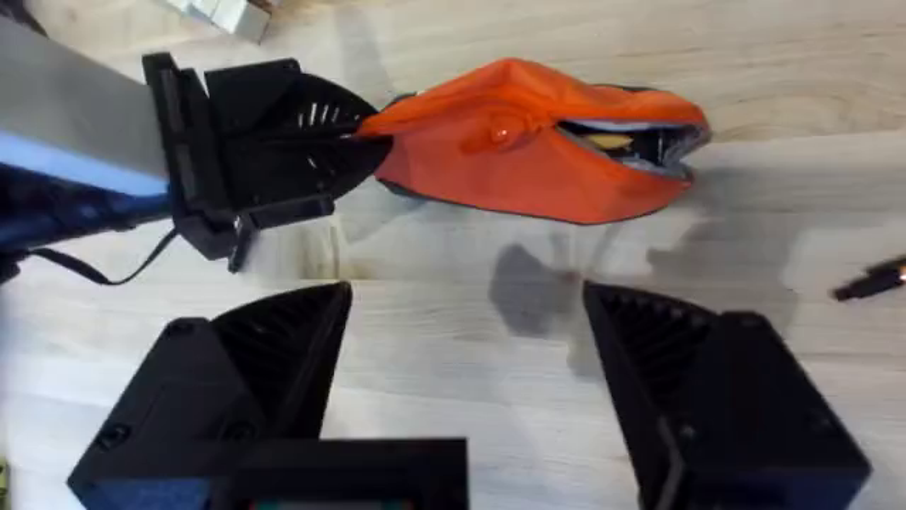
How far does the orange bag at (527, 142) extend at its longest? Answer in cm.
18.7 cm
